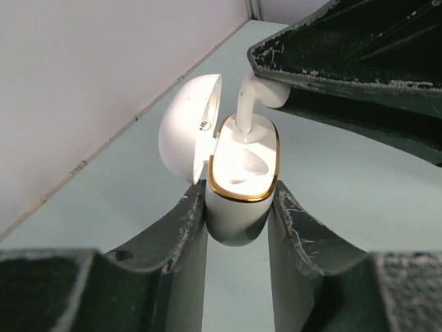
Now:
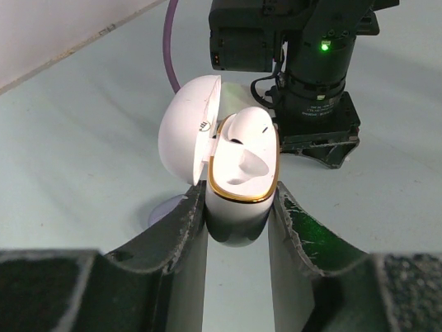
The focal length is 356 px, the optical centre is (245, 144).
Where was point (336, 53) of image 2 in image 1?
moved
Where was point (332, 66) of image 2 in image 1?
moved
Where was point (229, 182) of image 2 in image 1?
moved
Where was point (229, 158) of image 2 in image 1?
moved
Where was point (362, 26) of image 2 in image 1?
moved
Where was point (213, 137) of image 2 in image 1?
moved
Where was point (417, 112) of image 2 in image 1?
[403, 194]
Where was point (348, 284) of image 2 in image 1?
on the gripper
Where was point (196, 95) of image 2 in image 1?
moved
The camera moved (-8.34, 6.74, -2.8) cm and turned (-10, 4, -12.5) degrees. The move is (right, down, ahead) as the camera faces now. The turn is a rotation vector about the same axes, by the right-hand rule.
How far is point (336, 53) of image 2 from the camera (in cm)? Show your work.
Same point in image 1: it moved, so can't triangulate
Depth by eye ≈ 28.9 cm
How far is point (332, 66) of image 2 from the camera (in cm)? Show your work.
Same point in image 1: it moved, so can't triangulate
Depth by eye ≈ 30.0 cm
